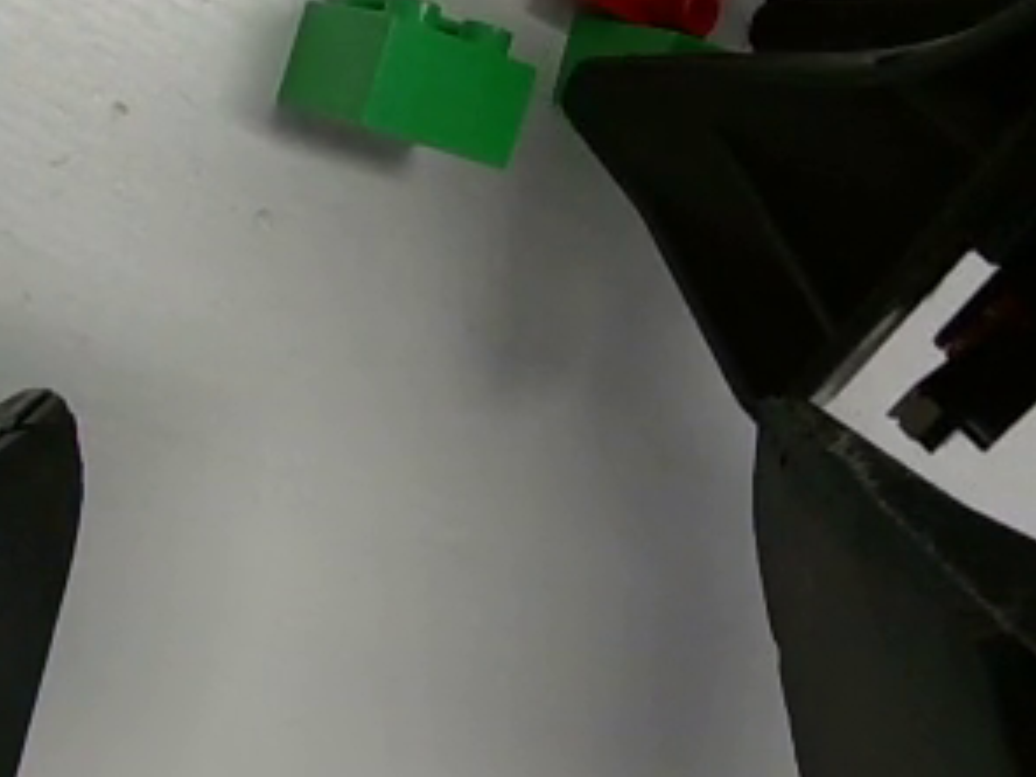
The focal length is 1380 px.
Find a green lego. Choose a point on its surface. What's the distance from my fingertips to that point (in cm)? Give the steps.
Where the fingertips would meet: at (410, 427), depth ≈ 14.9 cm
Green lego: at (404, 75), depth ≈ 22.8 cm
Forward = object depth - fingertip depth = 22.8 - 14.9 = 7.9 cm
Right of the fingertips ≈ -0.4 cm
Down from the fingertips ≈ -4.9 cm
Distance = √(forward² + right² + down²) = √(7.9² + (-0.4)² + (-4.9)²) = 9.3 cm
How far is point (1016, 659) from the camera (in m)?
0.079
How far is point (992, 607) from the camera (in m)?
0.087
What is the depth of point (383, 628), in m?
0.296
